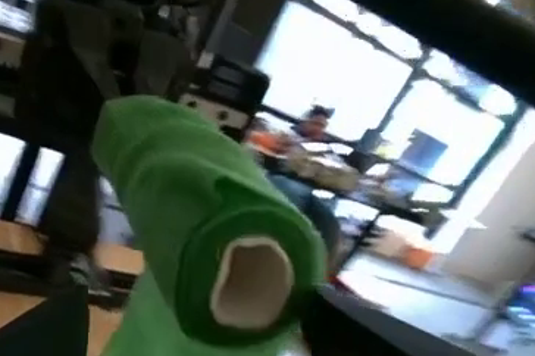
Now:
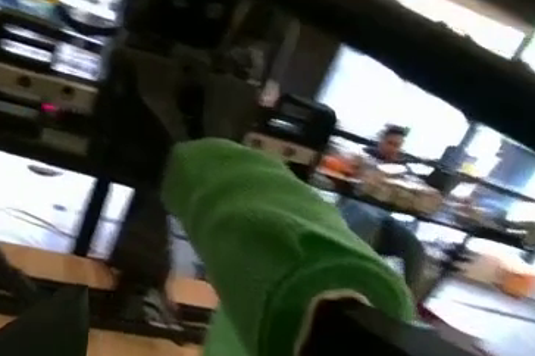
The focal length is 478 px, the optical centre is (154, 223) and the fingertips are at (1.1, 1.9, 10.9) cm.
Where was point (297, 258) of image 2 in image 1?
[214, 204]
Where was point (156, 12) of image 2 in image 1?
out of view
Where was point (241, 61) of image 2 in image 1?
[176, 25]
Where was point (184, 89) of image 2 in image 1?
[116, 44]
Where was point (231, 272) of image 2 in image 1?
[151, 223]
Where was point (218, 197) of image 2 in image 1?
[143, 152]
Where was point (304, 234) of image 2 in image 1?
[220, 180]
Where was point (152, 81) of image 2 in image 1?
[83, 35]
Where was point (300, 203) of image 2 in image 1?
[220, 154]
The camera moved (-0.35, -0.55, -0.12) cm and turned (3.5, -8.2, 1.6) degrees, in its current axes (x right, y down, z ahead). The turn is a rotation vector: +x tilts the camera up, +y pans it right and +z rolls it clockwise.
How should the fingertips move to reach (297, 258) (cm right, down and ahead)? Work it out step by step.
Same point in image 1: (214, 204)
Lens distortion: small
Without the rotation = (214, 204) rotated by (-3.5, 8.2, -1.6) degrees = (285, 230)
Disparity in y = 230 − 258 = -28 px
Pixels from centre = 230 − 223 = 7 px
Depth = (focal length × move down − pixels from centre × move ahead) ÷ disparity = (478 × (-0.55) − 7 × (-0.12)) ÷ (-28) = (-262.9 − (-0.84)) ÷ (-28) = -262.06 ÷ (-28) = 9.4 cm
Right of the camera = (x − centre x) × depth ÷ focal length = (297 − 154) × 9.4 ÷ 478 = 2.8 cm
Down from the camera = (y − centre y) × depth ÷ focal length = (258 − 223) × 9.4 ÷ 478 = 0.7 cm
From the fingertips = (right, down, depth) − fingertips = (2.8, 0.7, 9.4) − (1.1, 1.9, 10.9) = (1.7, -1.2, -1.5) cm
Between the fingers? maybe
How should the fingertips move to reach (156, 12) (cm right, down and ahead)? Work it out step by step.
Same point in image 1: out of view, so can't triangulate
Depth by eye ≈ 21.0 cm
Right of the camera = (x − centre x) × depth ÷ focal length = (156 − 154) × 21.0 ÷ 478 = 0.1 cm
Down from the camera = (y − centre y) × depth ÷ focal length = (12 − 223) × 21.0 ÷ 478 = -9.3 cm
From the fingertips = (right, down, depth) − fingertips = (0.1, -9.3, 21.0) − (1.1, 1.9, 10.9) = (-1.0, -11.2, 10.1) cm
Between the fingers? no
